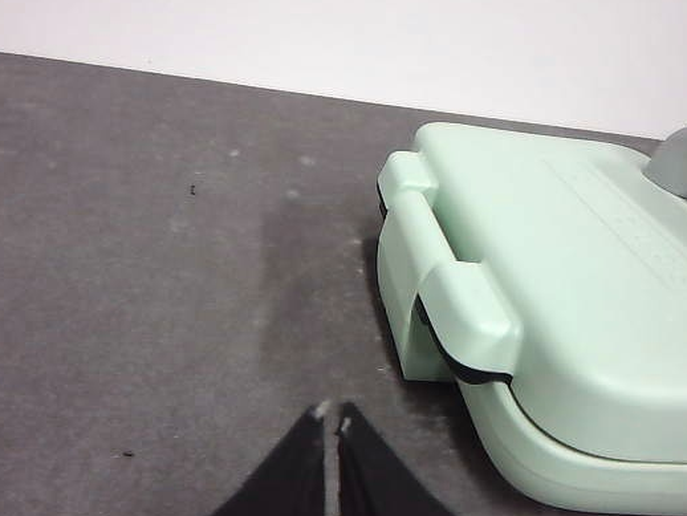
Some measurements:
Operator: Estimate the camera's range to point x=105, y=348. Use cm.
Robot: about 29.0cm
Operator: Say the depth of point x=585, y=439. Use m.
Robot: about 0.208m
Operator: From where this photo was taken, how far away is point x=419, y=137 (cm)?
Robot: about 38.2cm
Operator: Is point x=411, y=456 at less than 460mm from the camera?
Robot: yes
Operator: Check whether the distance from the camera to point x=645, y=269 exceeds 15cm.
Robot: yes
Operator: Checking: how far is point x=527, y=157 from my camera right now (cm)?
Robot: about 36.5cm
